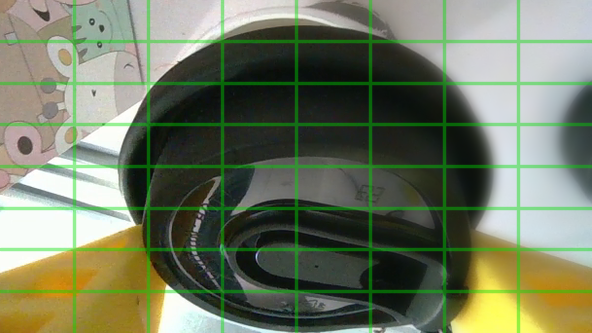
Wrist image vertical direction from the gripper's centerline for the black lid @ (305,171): up
